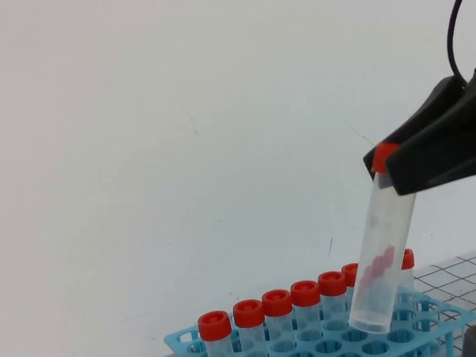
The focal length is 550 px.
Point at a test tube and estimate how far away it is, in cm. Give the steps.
Location: (215, 330)
Edge pixels: (205, 348), (231, 340)
Size in pixels = sqrt((231 - 205)^2 + (348 - 340)^2) = 27 px
True size ≈ 2.4 cm
Distance = focal length * true size / size in pixels = 550 * 2.4 / 27 = 48.9 cm
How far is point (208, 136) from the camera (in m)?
0.67
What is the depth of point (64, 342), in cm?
63.2
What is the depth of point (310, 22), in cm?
71.1
